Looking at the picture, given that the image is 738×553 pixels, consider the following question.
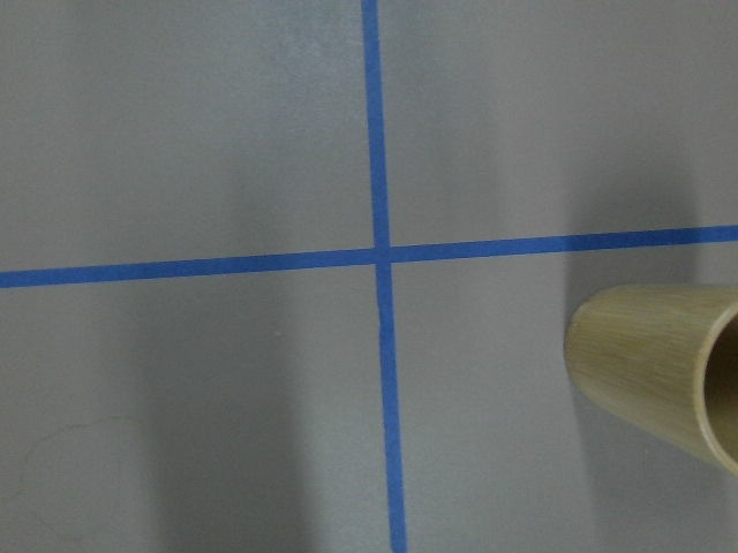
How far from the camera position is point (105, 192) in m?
0.329

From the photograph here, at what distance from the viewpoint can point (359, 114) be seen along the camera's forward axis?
33.2 cm

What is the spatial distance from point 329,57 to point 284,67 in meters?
0.029

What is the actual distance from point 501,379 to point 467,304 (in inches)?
2.00

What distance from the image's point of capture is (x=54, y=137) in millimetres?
329

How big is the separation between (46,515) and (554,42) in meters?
0.430

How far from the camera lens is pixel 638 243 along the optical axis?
0.333 m

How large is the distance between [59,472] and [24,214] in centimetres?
16.0

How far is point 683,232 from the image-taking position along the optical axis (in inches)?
13.16

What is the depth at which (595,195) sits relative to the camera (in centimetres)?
33.4

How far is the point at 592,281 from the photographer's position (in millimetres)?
333

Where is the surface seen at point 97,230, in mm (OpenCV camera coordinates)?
(-168, -27, 328)

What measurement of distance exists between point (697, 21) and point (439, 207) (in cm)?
20.3

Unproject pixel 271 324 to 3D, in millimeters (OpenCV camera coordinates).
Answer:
(-61, 31, 329)

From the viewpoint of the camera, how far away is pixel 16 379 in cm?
32.6

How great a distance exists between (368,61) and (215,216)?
135 millimetres

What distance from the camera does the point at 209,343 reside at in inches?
12.92

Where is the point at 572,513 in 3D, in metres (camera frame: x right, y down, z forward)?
(0.125, 0.148, 0.330)
